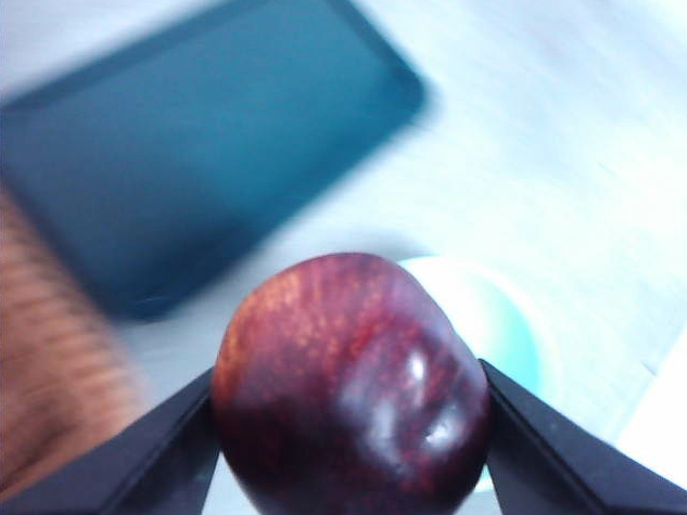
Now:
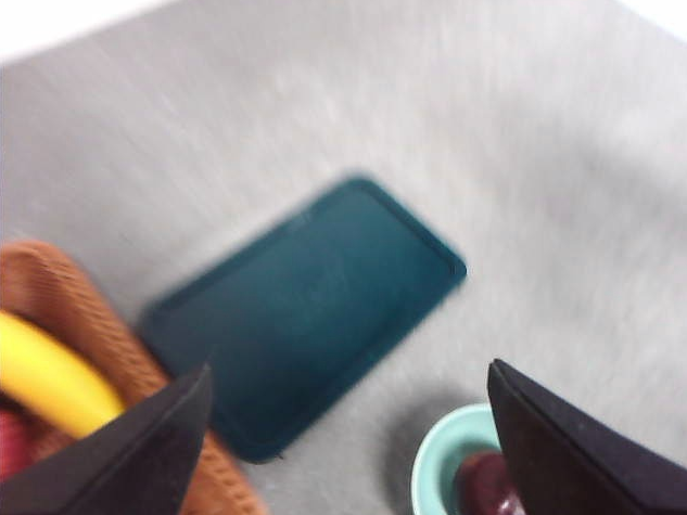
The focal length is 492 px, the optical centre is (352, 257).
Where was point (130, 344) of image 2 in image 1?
out of view
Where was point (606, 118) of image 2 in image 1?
out of view
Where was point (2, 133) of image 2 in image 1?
out of view
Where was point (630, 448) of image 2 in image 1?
on the gripper
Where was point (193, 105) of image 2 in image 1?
out of view
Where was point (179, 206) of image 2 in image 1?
out of view
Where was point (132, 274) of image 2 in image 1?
out of view
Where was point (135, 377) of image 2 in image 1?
out of view
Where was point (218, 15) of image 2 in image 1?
out of view
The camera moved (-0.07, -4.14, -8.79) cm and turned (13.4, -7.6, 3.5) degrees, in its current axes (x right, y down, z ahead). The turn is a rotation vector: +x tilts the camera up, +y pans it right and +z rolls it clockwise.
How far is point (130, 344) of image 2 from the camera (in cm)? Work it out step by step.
Match in image 1: out of view, so can't triangulate
Estimated depth ≈ 33.5 cm
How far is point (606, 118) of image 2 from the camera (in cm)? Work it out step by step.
Match in image 1: out of view, so can't triangulate
Estimated depth ≈ 61.3 cm
